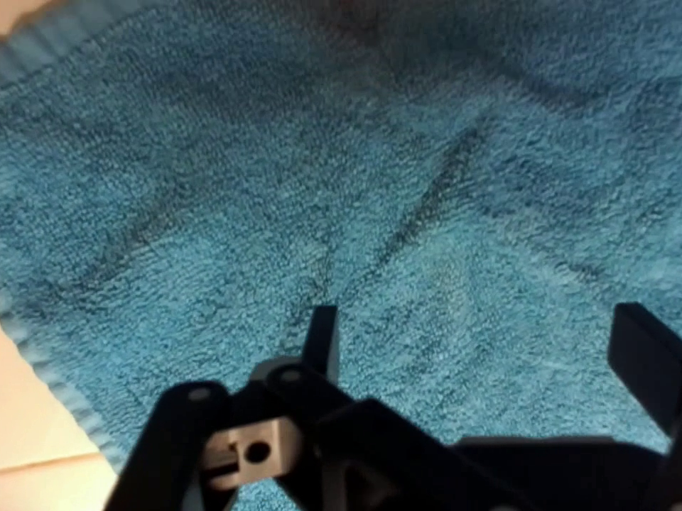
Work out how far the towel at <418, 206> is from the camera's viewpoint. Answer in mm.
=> 190 mm.
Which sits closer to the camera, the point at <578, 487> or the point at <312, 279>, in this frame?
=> The point at <578, 487>.
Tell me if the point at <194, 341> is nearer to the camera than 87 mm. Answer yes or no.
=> No.
